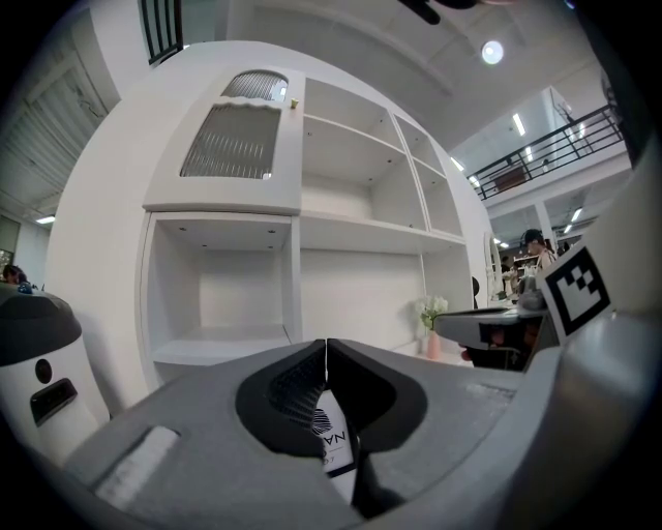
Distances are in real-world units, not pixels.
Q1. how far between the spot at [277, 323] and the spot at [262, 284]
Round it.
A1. approx. 5 inches

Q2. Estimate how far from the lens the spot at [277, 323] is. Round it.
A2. approx. 18 inches

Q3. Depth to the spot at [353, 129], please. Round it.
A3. approx. 16 inches

